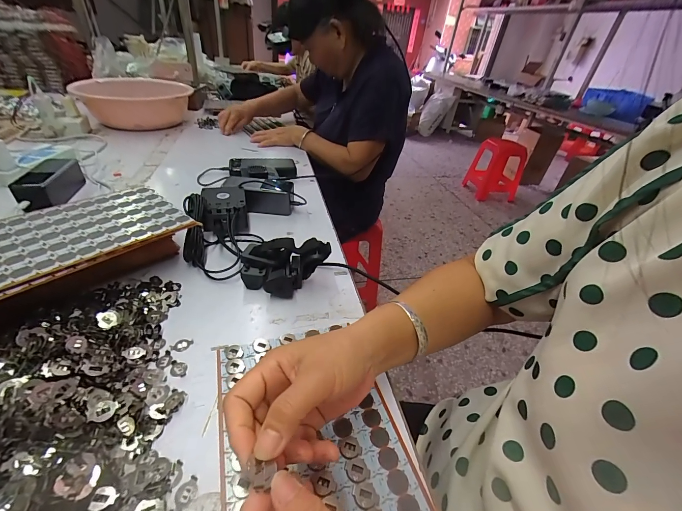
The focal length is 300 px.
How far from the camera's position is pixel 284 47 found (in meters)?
0.78

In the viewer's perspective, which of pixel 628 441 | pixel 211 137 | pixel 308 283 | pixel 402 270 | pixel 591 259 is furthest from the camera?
pixel 402 270

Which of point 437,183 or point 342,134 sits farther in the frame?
point 437,183

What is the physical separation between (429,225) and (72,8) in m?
2.13

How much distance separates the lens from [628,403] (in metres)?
0.17

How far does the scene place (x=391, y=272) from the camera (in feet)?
5.34

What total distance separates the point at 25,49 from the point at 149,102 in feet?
2.57

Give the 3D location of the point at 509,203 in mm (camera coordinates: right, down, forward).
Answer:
(1327, -406, 2362)

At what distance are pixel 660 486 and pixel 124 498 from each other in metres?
0.34

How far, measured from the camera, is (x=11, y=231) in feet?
1.17

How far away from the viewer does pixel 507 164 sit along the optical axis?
2.42 meters

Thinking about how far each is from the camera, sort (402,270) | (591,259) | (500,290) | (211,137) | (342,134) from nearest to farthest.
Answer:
(591,259), (500,290), (342,134), (211,137), (402,270)

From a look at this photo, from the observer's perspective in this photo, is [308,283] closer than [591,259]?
No

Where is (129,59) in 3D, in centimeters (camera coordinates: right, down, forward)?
(-101.0, -93.7, 143.5)

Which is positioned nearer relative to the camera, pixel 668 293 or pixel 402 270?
pixel 668 293

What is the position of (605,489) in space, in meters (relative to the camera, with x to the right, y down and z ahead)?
(0.152, 0.134, 0.172)

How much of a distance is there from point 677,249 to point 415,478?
24.9 cm

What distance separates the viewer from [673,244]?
7.07 inches

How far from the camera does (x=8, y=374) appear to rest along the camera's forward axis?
256 millimetres

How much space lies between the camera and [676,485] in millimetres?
150

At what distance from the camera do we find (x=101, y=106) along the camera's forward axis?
898 mm

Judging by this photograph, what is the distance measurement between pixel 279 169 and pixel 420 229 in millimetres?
1476

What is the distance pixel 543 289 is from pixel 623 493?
16.4 cm
